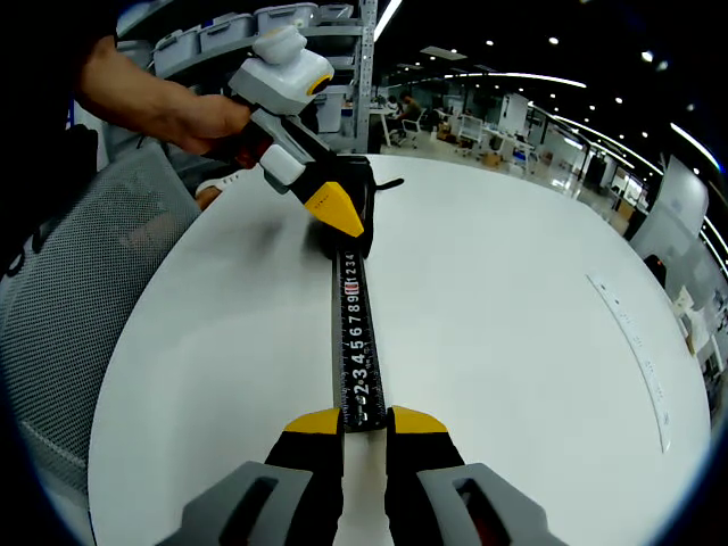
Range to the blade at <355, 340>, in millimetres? Roughly 143 mm.
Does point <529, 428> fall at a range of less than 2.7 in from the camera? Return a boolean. False
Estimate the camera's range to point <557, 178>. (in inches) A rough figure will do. Roughly 130 in.
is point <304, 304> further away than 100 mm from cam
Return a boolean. True
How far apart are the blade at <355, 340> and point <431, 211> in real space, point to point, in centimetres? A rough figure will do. Roughly 24 cm.
